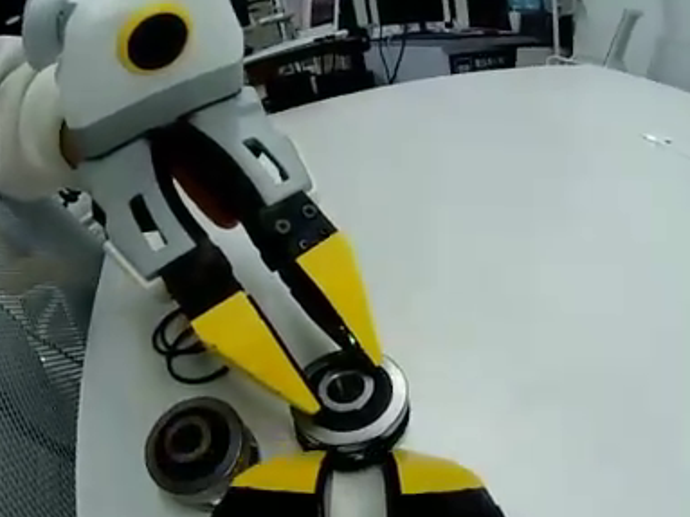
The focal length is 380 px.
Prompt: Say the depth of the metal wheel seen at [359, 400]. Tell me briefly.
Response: Depth: 4.7 inches.

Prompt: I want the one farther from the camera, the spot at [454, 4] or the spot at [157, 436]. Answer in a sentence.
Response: It's the spot at [454, 4].

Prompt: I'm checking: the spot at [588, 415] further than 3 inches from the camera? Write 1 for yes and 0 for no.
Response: 1

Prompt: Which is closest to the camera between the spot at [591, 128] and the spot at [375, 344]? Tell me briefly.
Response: Should be the spot at [375, 344].

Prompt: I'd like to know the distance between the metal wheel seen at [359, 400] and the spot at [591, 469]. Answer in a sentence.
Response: It comes to 3.4 inches.

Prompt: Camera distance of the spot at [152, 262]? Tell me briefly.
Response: Approximately 4.6 inches.

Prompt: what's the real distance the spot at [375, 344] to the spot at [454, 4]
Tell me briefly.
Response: Close to 182.4 inches.

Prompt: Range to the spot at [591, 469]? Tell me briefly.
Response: Looks like 3.8 inches.

